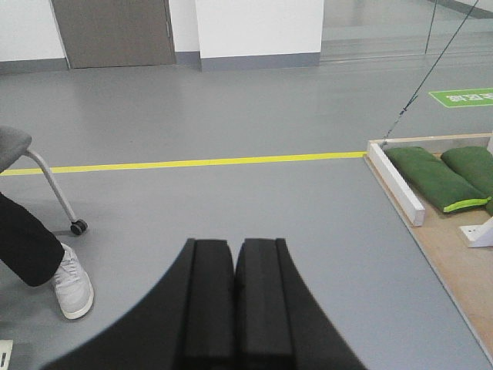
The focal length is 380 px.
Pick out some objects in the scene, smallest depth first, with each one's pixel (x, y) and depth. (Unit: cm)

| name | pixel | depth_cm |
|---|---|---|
| white sneaker | [74, 291] | 116.4 |
| wooden platform | [466, 273] | 121.1 |
| green sandbag | [443, 187] | 145.8 |
| green sandbag | [474, 164] | 158.5 |
| brown door | [94, 33] | 314.9 |

